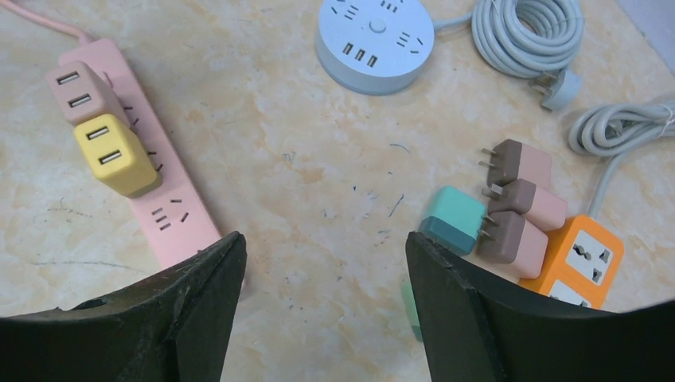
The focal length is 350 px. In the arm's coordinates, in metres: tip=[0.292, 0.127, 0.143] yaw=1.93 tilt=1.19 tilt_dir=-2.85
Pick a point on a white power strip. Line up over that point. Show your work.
White power strip: at (376, 32)
Where the gripper would land: (305, 269)
Gap right in the image ≈ 0.055 m
Gap up in the image ≈ 0.206 m
Image right, in the arm's axes = (cos(yaw), sin(yaw)) = (cos(1.93), sin(1.93)) = (-0.352, 0.936)
Image up, in the arm's axes = (-sin(yaw), cos(yaw)) = (-0.936, -0.352)
Move = gap right × image right + gap up × image up = 0.055 × (-0.352, 0.936) + 0.206 × (-0.936, -0.352) = (-0.212, -0.021) m
Target = tip + move = (0.292, 0.127) + (-0.212, -0.021) = (0.080, 0.106) m
Length of the move = √((-0.212)² + (-0.021)²) = 0.213 m
Lined up already (within 0.02 m)? 0.213 ≥ 0.02, so no
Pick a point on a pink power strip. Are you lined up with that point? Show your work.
Pink power strip: at (169, 210)
Where the gripper would land: (305, 269)
Gap right in the image ≈ -0.098 m
Gap up in the image ≈ 0.037 m
Image right, in the arm's axes = (cos(yaw), sin(yaw)) = (cos(1.93), sin(1.93)) = (-0.352, 0.936)
Image up, in the arm's axes = (-sin(yaw), cos(yaw)) = (-0.936, -0.352)
Move = gap right × image right + gap up × image up = -0.098 × (-0.352, 0.936) + 0.037 × (-0.936, -0.352) = (0.000, -0.105) m
Target = tip + move = (0.292, 0.127) + (0.000, -0.105) = (0.292, 0.022) m
Length of the move = √(0.000² + (-0.105)²) = 0.105 m
Lined up (within 0.02 m)? 0.105 ≥ 0.02, so no
